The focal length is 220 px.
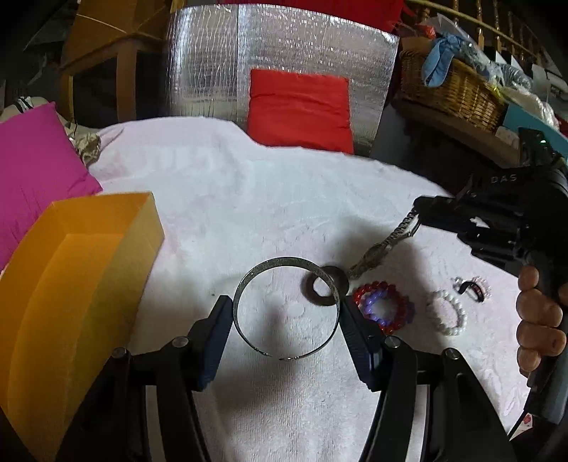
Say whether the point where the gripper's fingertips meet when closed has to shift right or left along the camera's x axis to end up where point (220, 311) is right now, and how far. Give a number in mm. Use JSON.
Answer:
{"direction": "left", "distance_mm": 31}

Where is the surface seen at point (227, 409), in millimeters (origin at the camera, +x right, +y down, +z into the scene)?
(-39, 114, 116)

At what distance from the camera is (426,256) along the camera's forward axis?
26.3 centimetres

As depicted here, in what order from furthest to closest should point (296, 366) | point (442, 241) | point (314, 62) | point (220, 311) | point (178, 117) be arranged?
point (314, 62)
point (178, 117)
point (442, 241)
point (296, 366)
point (220, 311)

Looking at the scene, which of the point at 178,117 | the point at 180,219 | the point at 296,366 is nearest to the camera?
the point at 296,366

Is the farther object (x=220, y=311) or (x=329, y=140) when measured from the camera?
(x=329, y=140)

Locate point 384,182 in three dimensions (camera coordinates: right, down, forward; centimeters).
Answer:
(23.7, -14.6, 45.8)

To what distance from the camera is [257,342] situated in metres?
0.162

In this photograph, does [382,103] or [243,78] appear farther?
[382,103]

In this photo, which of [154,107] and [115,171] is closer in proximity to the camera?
[115,171]

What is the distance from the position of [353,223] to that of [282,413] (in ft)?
0.825

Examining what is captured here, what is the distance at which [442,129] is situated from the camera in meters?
0.542

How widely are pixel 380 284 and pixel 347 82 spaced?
903 millimetres

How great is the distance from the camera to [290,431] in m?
0.109

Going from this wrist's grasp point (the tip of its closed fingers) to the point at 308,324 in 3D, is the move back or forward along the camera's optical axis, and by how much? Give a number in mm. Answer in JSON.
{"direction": "forward", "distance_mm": 48}

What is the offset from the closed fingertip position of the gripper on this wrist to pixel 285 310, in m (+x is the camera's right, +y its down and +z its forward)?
(0.002, 0.023, 0.057)

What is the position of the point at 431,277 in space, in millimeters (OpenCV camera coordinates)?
(191, 42, 233)

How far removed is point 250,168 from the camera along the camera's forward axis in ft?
1.338

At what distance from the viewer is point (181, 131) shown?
453mm

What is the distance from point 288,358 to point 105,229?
259 millimetres

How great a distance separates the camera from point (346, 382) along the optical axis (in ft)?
0.458

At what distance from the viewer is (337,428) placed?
11.1 centimetres

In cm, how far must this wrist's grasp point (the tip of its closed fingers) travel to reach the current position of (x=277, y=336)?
5.5

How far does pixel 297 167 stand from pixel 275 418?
43.2 centimetres

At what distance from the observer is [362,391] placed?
133mm

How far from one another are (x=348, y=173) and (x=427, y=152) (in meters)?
0.792

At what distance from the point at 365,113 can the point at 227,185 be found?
32.68 inches
